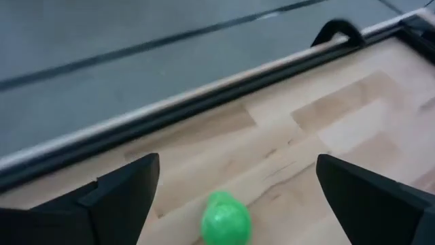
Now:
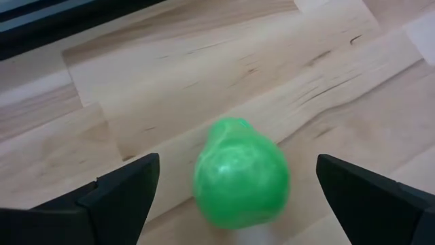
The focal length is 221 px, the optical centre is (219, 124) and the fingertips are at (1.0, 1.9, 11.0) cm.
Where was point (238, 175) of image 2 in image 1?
[224, 220]
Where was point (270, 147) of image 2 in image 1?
[240, 206]
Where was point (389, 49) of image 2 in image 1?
[310, 146]
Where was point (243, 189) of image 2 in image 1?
[227, 228]
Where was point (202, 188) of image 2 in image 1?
[206, 229]
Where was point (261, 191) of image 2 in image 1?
[236, 229]
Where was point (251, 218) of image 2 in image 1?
out of view
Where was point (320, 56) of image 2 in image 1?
[271, 151]
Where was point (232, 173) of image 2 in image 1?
[222, 219]
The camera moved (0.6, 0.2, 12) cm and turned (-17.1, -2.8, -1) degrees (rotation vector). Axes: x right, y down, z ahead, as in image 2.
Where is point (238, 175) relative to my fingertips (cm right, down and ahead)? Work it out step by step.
Match in image 1: (224, 220)
Lens distortion: small
With the camera's turn undone = (224, 220) rotated by (17.1, 2.8, 1) degrees = (233, 149)
Disparity in y = 149 - 175 = -26 px
Pixels from centre = 149 - 124 = 25 px
Depth = (focal length × move down - pixels from centre × move ahead) / disparity = (221 × 0.2 - 25 × 12) / (-26) = (44.2 - 300) / (-26) = -255.8 / (-26) = 9.8 cm
Right of the camera = (x - centre x) × depth / focal length = (238 - 219) × 9.8 / 221 = 0.8 cm
Down from the camera = (y - centre y) × depth / focal length = (175 - 124) × 9.8 / 221 = 2.3 cm
Offset = (right, down, depth) - fingertips = (0.8, 2.3, 9.8) - (1.0, 1.9, 11.0) = (-0.2, 0.4, -1.2) cm
Is that point where the fingertips would close? yes
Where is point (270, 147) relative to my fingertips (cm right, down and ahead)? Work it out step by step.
Match in image 1: (240, 206)
Lens distortion: small
With the camera's turn undone = (240, 206) rotated by (17.1, 2.8, 1) degrees = (249, 137)
Disparity in x = 249 - 270 = -21 px
Pixels from centre = 249 - 219 = 30 px
Depth = (focal length × move right - pixels from centre × move ahead) / disparity = (221 × 0.6 - 30 × 12) / (-21) = (132.6 - 360) / (-21) = -227.4 / (-21) = 10.8 cm
Right of the camera = (x - centre x) × depth / focal length = (270 - 219) × 10.8 / 221 = 2.5 cm
Down from the camera = (y - centre y) × depth / focal length = (147 - 124) × 10.8 / 221 = 1.1 cm
Offset = (right, down, depth) - fingertips = (2.5, 1.1, 10.8) - (1.0, 1.9, 11.0) = (1.5, -0.8, -0.2) cm
Is that point where the fingertips would close? yes
